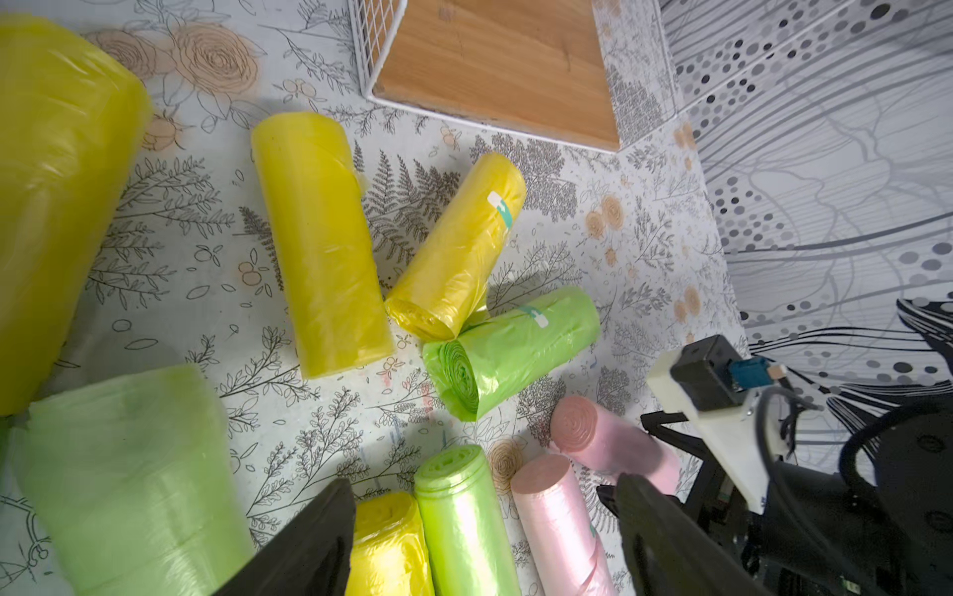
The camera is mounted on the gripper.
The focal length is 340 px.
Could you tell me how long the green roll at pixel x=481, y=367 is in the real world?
Approx. 14.2 cm.
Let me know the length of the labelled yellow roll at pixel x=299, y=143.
Approx. 13.0 cm.
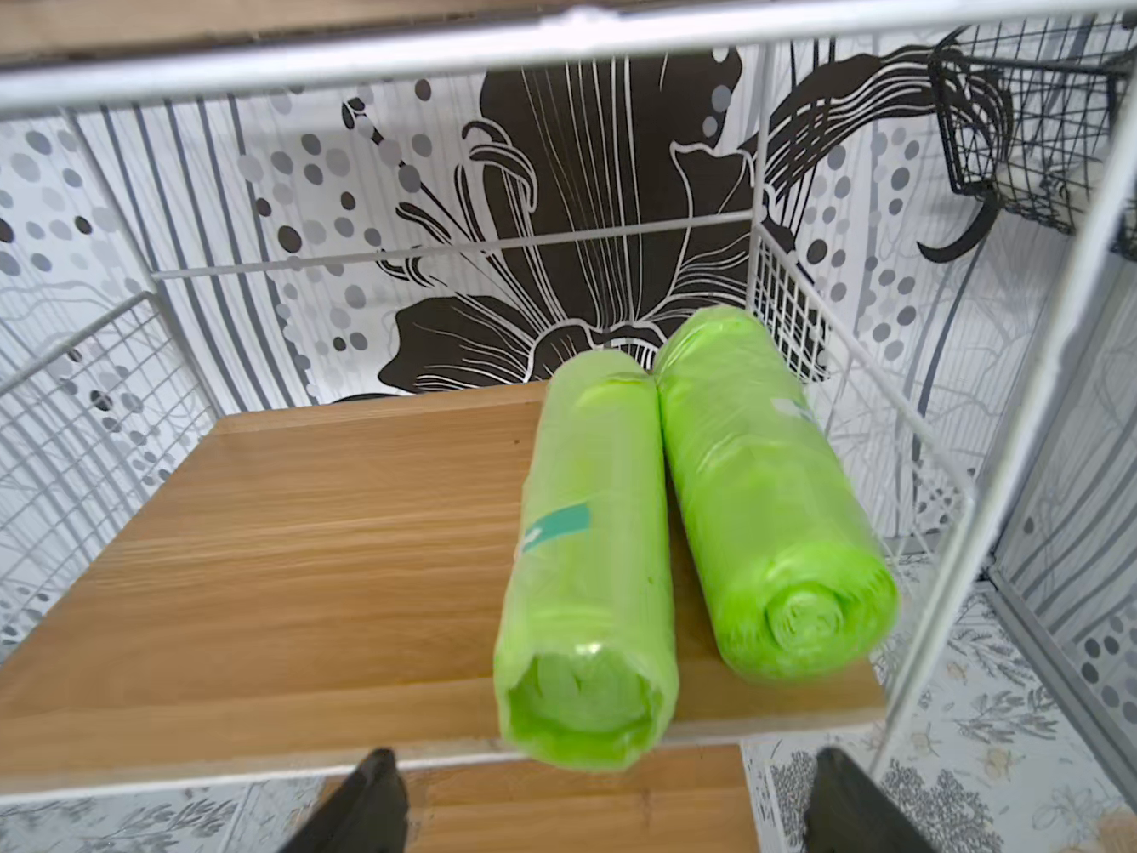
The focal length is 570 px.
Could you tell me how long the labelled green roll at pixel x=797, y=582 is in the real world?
Approx. 13.5 cm.
